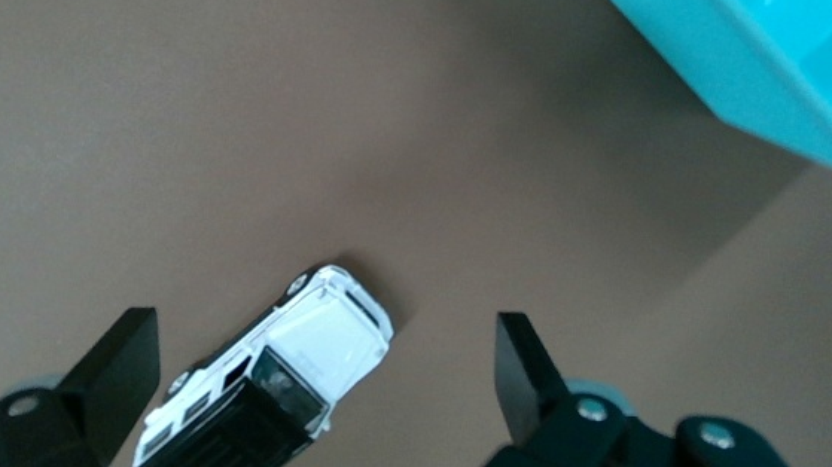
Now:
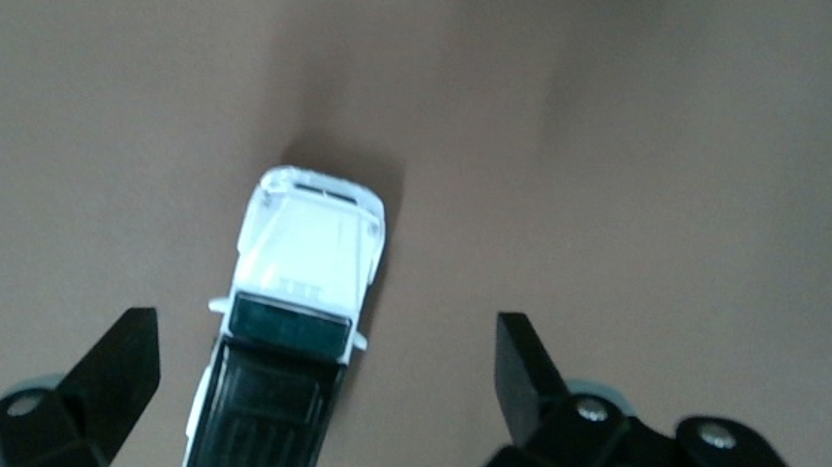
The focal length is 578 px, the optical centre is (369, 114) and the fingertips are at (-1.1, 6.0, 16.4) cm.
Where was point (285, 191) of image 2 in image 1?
[337, 294]
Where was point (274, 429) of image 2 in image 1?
[240, 457]
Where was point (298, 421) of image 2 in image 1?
[259, 461]
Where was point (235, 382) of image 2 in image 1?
[235, 411]
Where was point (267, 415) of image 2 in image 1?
[241, 445]
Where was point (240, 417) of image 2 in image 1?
[223, 436]
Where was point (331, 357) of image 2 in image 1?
[303, 429]
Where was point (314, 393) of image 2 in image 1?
[281, 449]
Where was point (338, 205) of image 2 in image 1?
[366, 323]
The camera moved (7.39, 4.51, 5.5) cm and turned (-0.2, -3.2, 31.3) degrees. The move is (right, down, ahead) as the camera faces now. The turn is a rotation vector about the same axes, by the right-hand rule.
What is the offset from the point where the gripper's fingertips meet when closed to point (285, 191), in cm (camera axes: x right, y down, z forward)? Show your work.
In image 1: (337, 294)
Lens distortion: small
With the camera's turn undone = (337, 294) rotated by (0.2, 3.2, -31.3) degrees = (466, 274)
Disparity in x = 466 - 285 = 181 px
Pixels from centre = 466 - 369 = 97 px
Depth = (focal length * move right - pixels from centre * move ahead) / disparity = (578 * 7.39 - 97 * 5.5) / 181 = (4271.42 - 533.5) / 181 = 3737.92 / 181 = 20.7 cm
Right of the camera = (x - centre x) * depth / focal length = (285 - 369) * 20.7 / 578 = -3.0 cm
Down from the camera = (y - centre y) * depth / focal length = (191 - 114) * 20.7 / 578 = 2.8 cm
Offset = (right, down, depth) - fingertips = (-3.0, 2.8, 20.7) - (-1.1, 6.0, 16.4) = (-1.9, -3.2, 4.3) cm
Would closing now pinch that exact spot? no
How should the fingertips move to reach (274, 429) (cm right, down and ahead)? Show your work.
In image 1: (240, 457)
Lens distortion: small
With the camera's turn undone = (240, 457) rotated by (0.2, 3.2, -31.3) degrees = (467, 462)
Disparity in x = 467 - 274 = 193 px
Pixels from centre = 467 - 369 = 98 px
Depth = (focal length * move right - pixels from centre * move ahead) / disparity = (578 * 7.39 - 98 * 5.5) / 193 = (4271.42 - 539) / 193 = 3732.42 / 193 = 19.3 cm
Right of the camera = (x - centre x) * depth / focal length = (274 - 369) * 19.3 / 578 = -3.2 cm
Down from the camera = (y - centre y) * depth / focal length = (429 - 114) * 19.3 / 578 = 10.5 cm
Offset = (right, down, depth) - fingertips = (-3.2, 10.5, 19.3) - (-1.1, 6.0, 16.4) = (-2.1, 4.5, 2.9) cm
Would closing now pinch that exact spot? no
